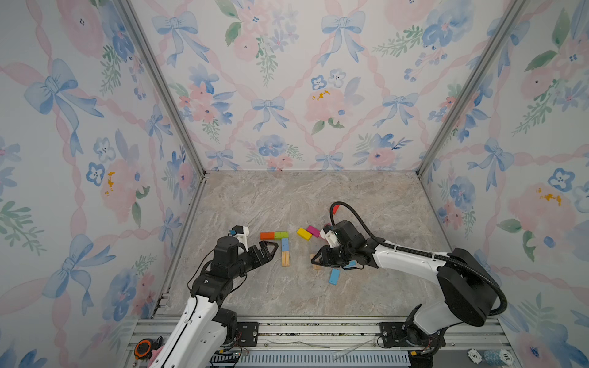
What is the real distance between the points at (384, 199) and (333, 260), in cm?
51.7
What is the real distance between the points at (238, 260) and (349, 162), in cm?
81.2
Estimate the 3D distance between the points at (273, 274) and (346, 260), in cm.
31.0
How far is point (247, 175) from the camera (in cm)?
122.5
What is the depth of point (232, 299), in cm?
83.3
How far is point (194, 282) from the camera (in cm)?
57.7
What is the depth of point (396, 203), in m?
1.112
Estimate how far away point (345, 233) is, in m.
0.700
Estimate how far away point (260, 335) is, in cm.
77.0
